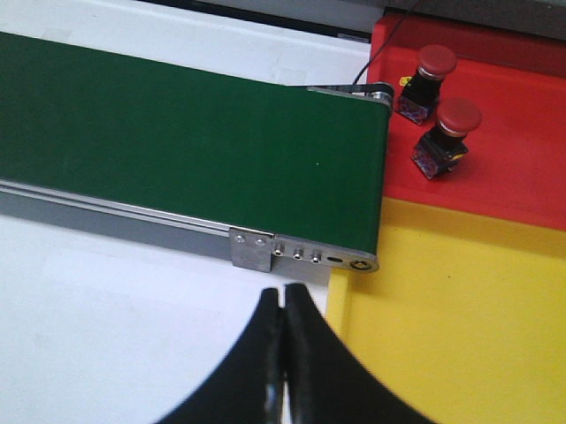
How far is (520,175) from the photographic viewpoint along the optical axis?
445mm

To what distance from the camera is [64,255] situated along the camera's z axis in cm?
37.6

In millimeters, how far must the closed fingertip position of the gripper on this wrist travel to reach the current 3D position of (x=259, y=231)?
206

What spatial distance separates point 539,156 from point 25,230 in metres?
0.505

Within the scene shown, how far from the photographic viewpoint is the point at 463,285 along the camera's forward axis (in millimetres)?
380

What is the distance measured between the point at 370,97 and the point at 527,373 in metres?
0.260

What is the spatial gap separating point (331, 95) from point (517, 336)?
256 mm

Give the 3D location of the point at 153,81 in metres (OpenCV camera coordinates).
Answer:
(-0.112, -0.107, 0.389)

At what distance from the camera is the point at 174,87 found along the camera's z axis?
0.387m

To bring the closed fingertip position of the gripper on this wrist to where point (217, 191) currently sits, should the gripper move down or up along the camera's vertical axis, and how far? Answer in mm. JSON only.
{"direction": "up", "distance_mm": 40}

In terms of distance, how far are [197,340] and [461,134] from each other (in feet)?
0.918

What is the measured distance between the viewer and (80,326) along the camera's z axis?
347mm

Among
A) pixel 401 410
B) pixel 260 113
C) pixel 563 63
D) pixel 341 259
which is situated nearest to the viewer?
pixel 401 410

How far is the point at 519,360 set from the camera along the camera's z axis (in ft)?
1.144

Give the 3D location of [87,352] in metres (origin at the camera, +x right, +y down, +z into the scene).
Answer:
(-0.148, 0.115, 0.337)

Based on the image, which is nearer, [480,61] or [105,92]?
[105,92]

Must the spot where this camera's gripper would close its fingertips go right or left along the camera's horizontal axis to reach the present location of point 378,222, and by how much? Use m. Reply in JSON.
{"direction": "right", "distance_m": 0.072}

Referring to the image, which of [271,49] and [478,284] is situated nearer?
[478,284]

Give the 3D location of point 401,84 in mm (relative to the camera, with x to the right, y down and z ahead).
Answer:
(126, -123, 457)

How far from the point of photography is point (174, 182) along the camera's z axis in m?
0.338

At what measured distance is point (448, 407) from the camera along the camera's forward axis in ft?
1.080

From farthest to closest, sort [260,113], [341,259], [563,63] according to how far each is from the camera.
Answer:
[563,63] → [260,113] → [341,259]

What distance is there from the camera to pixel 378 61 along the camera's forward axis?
0.479 m

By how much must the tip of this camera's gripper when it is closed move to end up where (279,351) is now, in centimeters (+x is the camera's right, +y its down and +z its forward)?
(-0.3, -0.3, -3.1)

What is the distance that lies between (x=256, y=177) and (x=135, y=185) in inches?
3.65

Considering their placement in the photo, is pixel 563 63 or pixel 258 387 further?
pixel 563 63

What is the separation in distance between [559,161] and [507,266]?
148 mm
